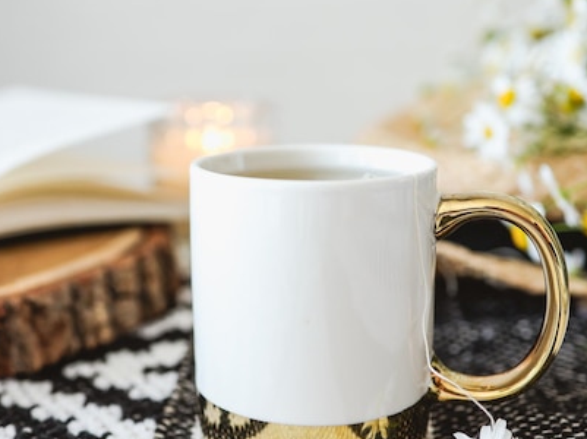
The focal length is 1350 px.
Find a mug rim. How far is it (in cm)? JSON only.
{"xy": [316, 158], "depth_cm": 48.1}
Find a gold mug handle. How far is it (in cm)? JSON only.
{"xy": [552, 296], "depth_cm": 44.4}
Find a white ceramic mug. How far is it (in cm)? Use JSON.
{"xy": [334, 306], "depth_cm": 42.9}
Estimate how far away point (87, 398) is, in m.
0.521
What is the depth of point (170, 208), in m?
0.655
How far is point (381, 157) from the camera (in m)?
0.471
